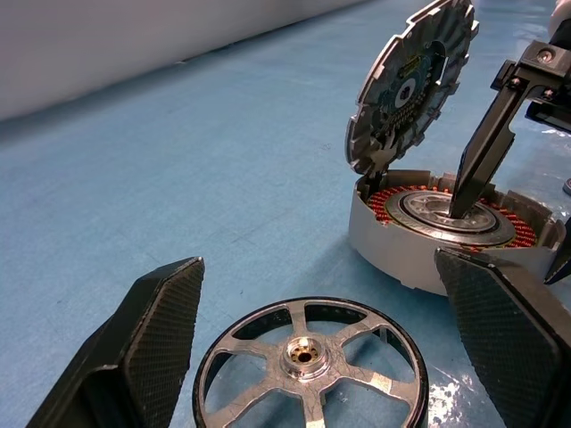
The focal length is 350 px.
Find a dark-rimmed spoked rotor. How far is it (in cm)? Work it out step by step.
Position in the image: (306, 365)
Edges: (202, 362), (423, 362)
Span in the image = 423 - 202 = 221 px
Real span: about 8.2 cm
Distance = focal length * real span / span in the image = 350 * 8.2 / 221 = 13.0 cm
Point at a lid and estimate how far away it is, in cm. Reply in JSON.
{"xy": [411, 79], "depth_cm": 15.7}
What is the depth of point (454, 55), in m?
0.17
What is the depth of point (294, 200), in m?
0.26
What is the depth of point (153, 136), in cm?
36.2
